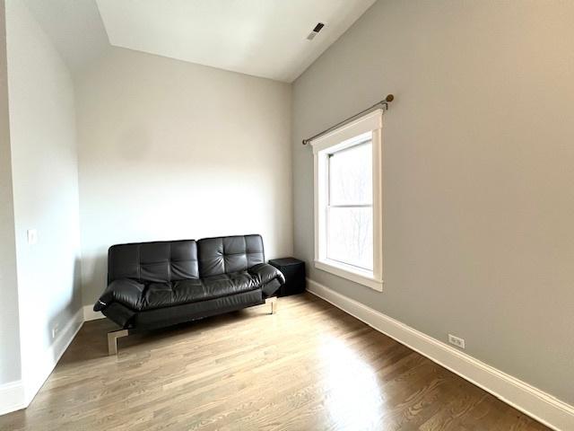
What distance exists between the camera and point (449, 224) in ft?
5.84

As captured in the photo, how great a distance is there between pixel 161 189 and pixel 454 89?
3195 mm

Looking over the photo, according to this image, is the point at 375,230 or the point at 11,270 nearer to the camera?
the point at 11,270

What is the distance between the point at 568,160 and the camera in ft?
4.12

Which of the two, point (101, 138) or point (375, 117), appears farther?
point (101, 138)

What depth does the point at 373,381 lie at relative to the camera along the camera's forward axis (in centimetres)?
168

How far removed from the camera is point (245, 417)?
1.41m

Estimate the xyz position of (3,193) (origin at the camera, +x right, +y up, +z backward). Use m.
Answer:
(-1.78, 0.14, -1.47)

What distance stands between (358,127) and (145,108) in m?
2.61

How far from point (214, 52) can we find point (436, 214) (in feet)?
10.4

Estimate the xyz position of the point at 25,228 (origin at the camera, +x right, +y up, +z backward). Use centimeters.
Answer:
(-181, -9, -163)

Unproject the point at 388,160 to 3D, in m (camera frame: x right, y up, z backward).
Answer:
(0.97, 0.53, -2.24)

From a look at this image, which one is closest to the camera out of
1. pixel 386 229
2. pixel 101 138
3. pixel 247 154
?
pixel 386 229

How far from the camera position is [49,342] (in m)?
1.90

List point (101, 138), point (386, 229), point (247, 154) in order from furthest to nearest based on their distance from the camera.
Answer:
point (247, 154)
point (101, 138)
point (386, 229)

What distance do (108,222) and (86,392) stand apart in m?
1.80

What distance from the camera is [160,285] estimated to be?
2553mm

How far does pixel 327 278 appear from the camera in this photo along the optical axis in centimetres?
314

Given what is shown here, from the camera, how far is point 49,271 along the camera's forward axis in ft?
6.42

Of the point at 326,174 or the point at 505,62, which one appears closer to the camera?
the point at 505,62

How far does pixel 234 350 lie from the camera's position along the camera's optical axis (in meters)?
2.08

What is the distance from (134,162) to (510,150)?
359cm

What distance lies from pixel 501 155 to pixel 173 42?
3.45 metres
